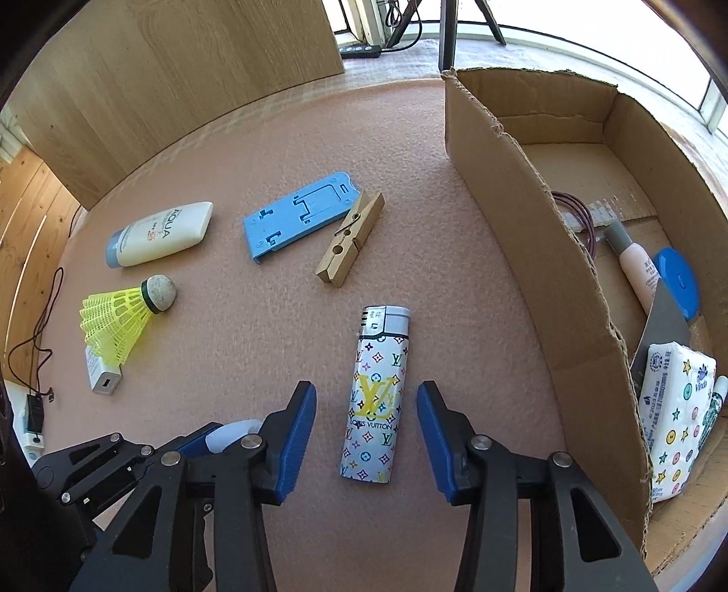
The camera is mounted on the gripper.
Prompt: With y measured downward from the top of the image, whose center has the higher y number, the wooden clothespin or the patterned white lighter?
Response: The patterned white lighter.

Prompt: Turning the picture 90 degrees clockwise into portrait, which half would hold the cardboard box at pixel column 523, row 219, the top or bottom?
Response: Bottom.

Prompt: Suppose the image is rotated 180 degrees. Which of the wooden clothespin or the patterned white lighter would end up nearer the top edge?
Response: The patterned white lighter.

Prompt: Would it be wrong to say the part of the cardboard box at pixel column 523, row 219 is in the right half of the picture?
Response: No.

